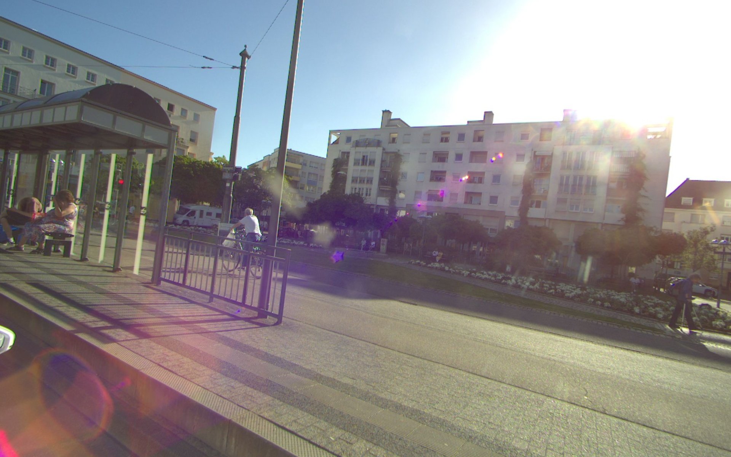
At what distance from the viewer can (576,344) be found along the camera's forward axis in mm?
7235

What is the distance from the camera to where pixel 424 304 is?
9.92m

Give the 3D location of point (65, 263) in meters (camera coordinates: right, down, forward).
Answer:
(-5.67, 0.45, 7.06)

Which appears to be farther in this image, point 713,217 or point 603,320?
point 713,217

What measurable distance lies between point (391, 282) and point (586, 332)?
236 inches

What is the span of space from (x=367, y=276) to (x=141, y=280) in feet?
26.5

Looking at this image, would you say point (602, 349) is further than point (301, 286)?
No

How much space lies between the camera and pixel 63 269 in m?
6.44

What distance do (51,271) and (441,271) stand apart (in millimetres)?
15970

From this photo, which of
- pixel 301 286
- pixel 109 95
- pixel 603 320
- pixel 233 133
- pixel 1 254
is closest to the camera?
pixel 109 95

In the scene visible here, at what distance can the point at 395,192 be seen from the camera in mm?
58451

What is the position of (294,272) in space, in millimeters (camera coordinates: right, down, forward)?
(-2510, 1115, 13029)

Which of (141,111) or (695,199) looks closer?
(141,111)

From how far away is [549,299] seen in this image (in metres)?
13.6

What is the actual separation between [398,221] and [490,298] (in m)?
38.6

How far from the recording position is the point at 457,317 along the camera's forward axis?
338 inches

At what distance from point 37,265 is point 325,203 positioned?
30.8m

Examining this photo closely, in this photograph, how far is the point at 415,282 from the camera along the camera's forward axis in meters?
13.9

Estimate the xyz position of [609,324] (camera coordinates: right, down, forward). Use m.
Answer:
(6.27, 2.13, 9.71)

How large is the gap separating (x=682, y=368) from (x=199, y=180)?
160ft

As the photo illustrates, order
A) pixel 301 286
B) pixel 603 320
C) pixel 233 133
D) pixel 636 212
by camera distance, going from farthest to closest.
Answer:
1. pixel 636 212
2. pixel 233 133
3. pixel 603 320
4. pixel 301 286

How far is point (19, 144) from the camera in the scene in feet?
28.1

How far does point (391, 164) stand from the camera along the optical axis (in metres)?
58.4
